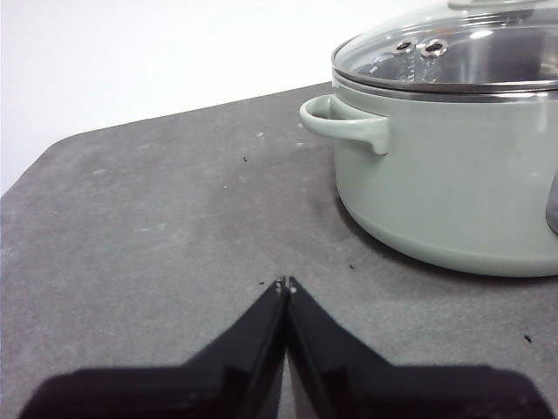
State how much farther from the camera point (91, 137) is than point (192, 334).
432 millimeters.

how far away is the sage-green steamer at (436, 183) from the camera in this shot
237 millimeters.

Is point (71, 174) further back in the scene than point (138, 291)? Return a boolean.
True

